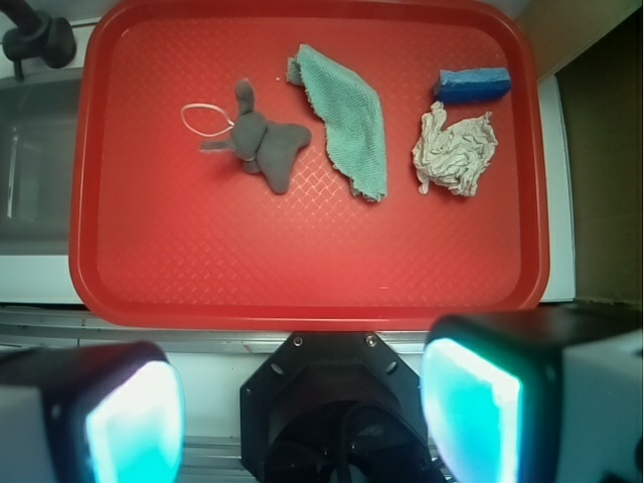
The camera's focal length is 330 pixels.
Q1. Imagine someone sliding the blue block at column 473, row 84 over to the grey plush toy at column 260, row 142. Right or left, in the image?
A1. left

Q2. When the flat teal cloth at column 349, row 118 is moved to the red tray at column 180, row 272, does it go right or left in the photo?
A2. left

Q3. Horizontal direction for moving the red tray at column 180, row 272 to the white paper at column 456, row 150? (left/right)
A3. right

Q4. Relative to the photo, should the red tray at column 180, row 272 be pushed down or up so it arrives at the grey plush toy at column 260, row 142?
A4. up

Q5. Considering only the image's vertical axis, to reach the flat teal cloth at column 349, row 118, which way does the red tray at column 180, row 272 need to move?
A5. up

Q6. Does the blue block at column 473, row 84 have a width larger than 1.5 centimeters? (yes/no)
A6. Yes.

